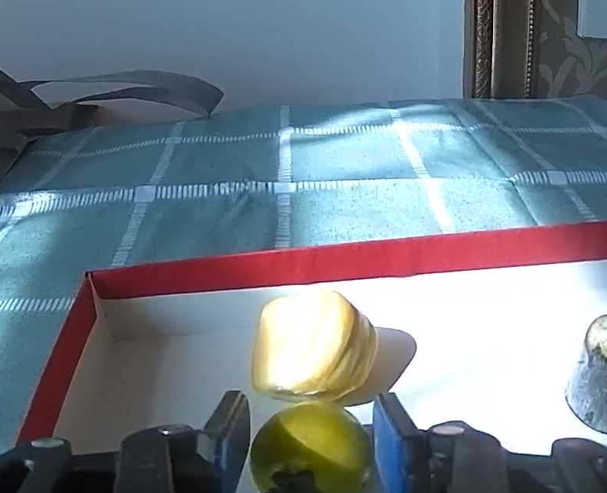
Is the point at 261,466 nearer the camera than the point at 36,9, or is it the reverse?
=> Going with the point at 261,466.
Between the point at 275,302 and the point at 261,466, what's the distance?
=> Straight line: 8.7 cm.
What's the z-distance of the point at 252,56 from the camera?
=> I'd estimate 61.9 cm.
Quick one: depth of the point at 71,319?
=> Maybe 20.3 cm.
I need to know which of the point at 275,302 and the point at 313,215 is farther from the camera.
=> The more distant is the point at 313,215.
Report the depth value at the point at 114,103.
=> The depth is 52.4 cm.
